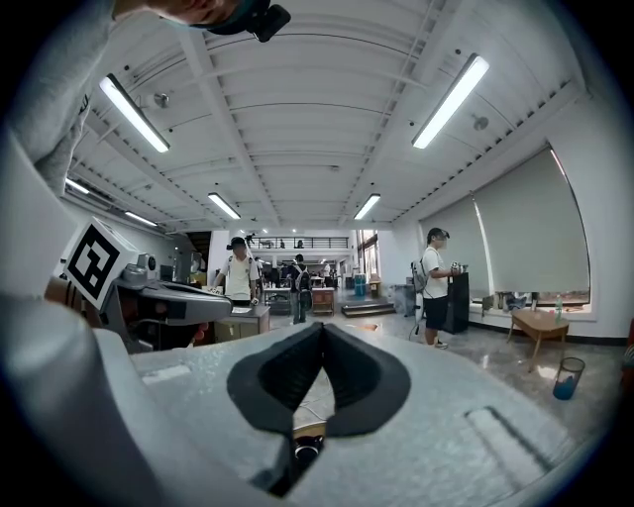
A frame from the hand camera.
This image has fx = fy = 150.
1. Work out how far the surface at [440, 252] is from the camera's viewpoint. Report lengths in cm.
about 316.5 cm
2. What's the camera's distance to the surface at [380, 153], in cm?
about 186.0 cm
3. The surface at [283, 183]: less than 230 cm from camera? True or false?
false
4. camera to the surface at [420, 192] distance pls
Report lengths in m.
about 3.110 m
